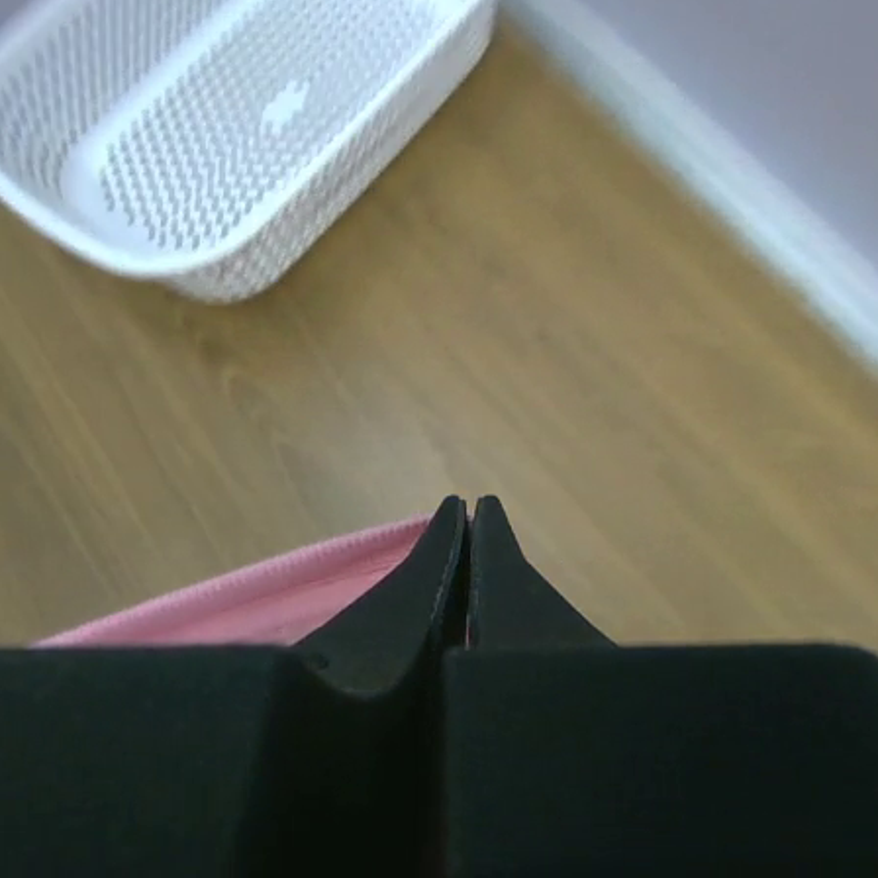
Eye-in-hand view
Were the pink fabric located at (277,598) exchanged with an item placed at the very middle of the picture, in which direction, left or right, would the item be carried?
Left.
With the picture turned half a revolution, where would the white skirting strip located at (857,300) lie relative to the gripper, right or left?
Left.
